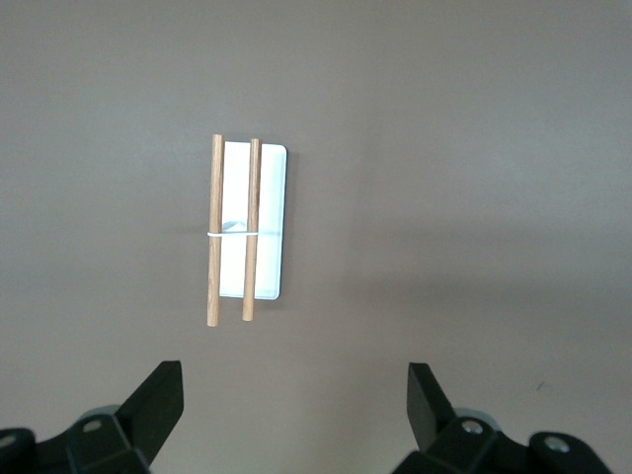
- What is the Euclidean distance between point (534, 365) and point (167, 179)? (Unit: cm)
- 67.0 centimetres
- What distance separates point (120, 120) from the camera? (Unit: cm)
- 58.2 centimetres
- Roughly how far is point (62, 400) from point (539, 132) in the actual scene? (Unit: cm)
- 89.0 centimetres
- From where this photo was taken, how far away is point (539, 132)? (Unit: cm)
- 58.1 centimetres
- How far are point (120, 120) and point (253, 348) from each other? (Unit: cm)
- 41.3 centimetres
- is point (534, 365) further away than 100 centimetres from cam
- No
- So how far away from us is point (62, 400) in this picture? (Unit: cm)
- 64.4 centimetres
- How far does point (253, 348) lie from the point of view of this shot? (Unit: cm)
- 63.1 centimetres
